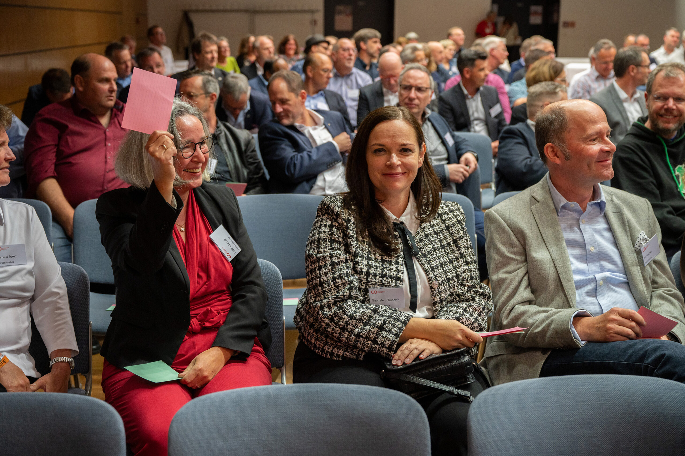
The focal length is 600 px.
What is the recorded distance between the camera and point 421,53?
23.8ft

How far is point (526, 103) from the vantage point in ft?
13.5

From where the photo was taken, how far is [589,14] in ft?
52.9

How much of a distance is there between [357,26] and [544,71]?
11.9m

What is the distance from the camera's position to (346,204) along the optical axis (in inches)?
80.8

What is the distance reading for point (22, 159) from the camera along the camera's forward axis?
358cm

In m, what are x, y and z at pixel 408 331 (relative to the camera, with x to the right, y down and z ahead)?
(0.21, 0.32, 1.88)

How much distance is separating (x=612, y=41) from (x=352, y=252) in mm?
16902

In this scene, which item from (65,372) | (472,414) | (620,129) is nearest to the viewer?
(472,414)

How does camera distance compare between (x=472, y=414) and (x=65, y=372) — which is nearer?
(x=472, y=414)

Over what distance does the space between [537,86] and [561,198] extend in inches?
84.5

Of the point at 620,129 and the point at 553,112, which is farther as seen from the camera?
the point at 620,129

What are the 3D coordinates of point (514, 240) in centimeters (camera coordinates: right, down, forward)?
(59, 4, 203)

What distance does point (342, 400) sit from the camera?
1240mm

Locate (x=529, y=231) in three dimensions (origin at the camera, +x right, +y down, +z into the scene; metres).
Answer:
(0.64, 0.01, 2.04)

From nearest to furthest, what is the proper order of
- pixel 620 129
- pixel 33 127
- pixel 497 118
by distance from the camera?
pixel 33 127
pixel 620 129
pixel 497 118

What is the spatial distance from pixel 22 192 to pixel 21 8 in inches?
166

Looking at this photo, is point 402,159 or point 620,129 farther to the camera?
point 620,129

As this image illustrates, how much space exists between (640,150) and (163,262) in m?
2.44

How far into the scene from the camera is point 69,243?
317cm

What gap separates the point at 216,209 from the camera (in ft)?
6.70

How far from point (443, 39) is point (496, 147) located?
12376 millimetres

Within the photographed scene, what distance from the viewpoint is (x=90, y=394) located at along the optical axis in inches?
83.3
